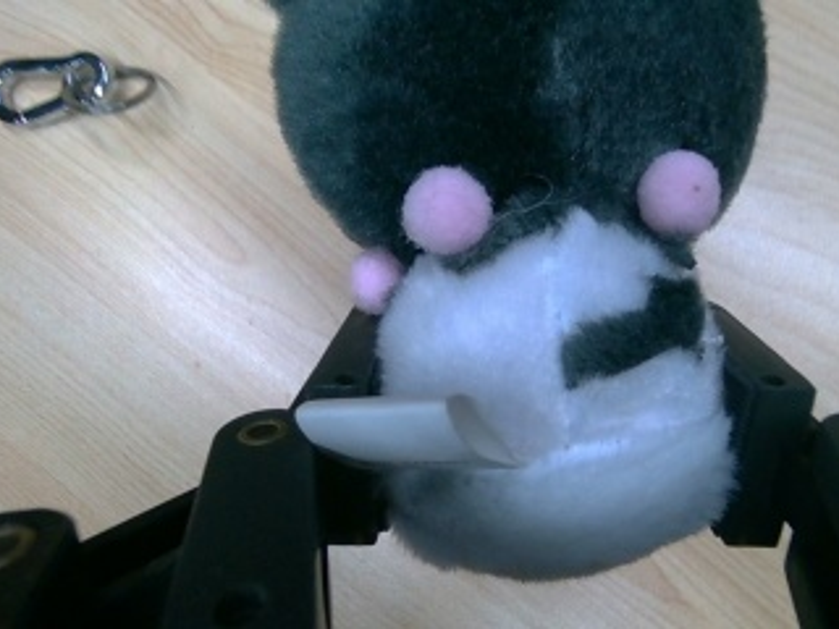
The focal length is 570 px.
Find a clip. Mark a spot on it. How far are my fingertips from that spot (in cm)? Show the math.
Where the fingertips would meet: pixel (531, 347), depth ≈ 11.2 cm
Clip: pixel (93, 95), depth ≈ 19.9 cm
Ahead = object depth - fingertip depth = 19.9 - 11.2 = 8.7 cm
Right of the fingertips ≈ -14.7 cm
Down from the fingertips ≈ -8.3 cm
Distance = sqrt(ahead^2 + right^2 + down^2) = sqrt(8.7^2 + (-14.7)^2 + (-8.3)^2) = 19.0 cm
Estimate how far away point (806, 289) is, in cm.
19.6
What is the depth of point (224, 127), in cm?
20.5
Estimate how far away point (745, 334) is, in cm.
9.2
